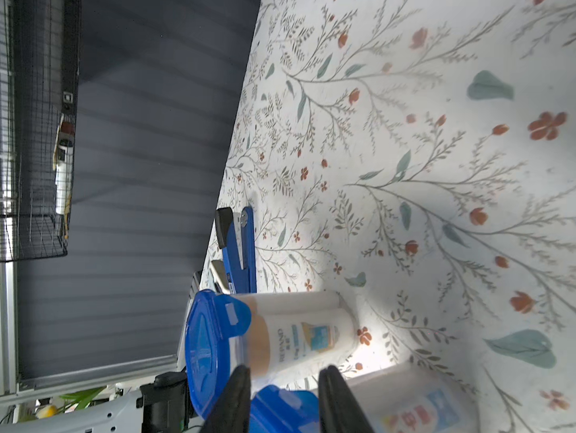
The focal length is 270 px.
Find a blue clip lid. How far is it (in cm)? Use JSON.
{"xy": [219, 319], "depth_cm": 19.2}
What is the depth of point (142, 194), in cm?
59.9
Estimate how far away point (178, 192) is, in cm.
63.7
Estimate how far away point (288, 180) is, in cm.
39.1
